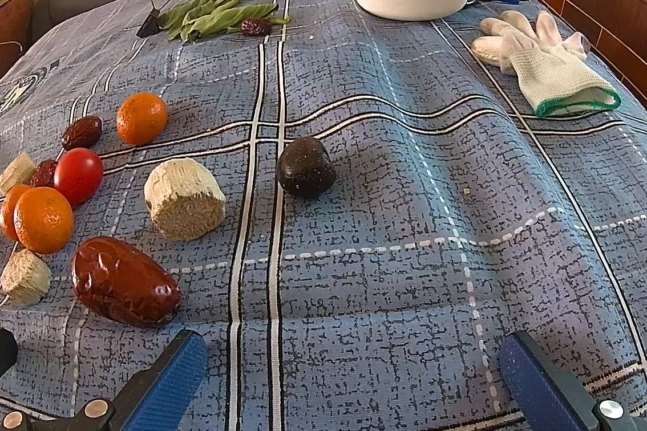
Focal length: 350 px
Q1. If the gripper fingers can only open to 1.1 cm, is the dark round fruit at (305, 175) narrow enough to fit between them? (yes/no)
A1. No

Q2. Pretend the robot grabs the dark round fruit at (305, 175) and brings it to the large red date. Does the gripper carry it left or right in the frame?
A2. left

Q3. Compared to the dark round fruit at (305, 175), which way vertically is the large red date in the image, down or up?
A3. down

